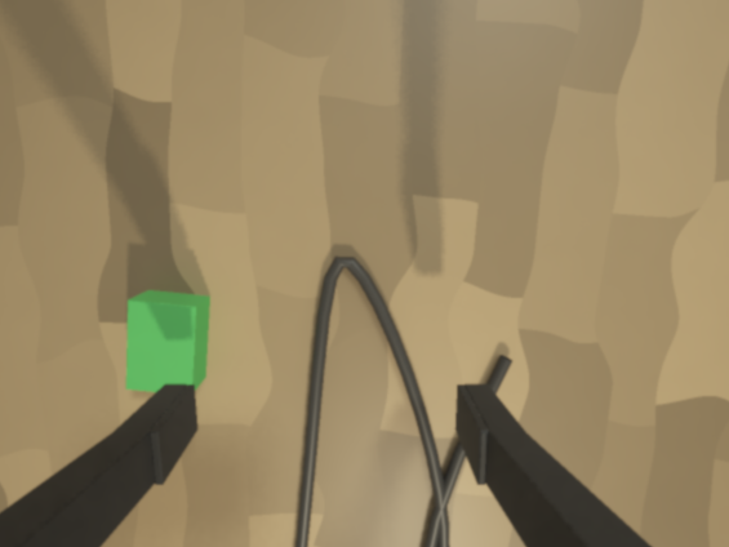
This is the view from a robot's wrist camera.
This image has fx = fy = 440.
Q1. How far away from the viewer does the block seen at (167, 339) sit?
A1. ~16.7 cm

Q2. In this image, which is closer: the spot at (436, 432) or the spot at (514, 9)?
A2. the spot at (514, 9)

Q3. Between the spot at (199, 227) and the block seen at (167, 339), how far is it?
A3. ~4.6 cm

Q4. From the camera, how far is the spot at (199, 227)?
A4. ~17.8 cm

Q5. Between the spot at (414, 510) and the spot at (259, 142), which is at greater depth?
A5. the spot at (414, 510)

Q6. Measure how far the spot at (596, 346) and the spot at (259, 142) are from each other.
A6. ~16.4 cm

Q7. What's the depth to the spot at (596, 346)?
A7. ~19.3 cm

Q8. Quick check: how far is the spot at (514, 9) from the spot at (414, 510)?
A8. ~21.2 cm

